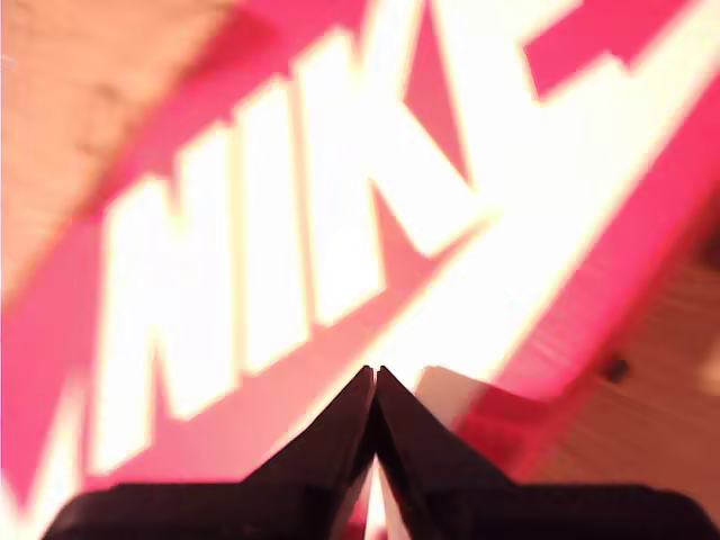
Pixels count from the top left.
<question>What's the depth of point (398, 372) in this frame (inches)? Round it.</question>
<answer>about 7 in</answer>
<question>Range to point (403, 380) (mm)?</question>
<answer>about 166 mm</answer>
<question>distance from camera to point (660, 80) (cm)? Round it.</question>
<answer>about 16 cm</answer>
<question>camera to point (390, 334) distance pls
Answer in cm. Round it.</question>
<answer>about 17 cm</answer>
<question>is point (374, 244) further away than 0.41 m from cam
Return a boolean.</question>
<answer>false</answer>
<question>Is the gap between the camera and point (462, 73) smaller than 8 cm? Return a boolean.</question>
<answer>false</answer>
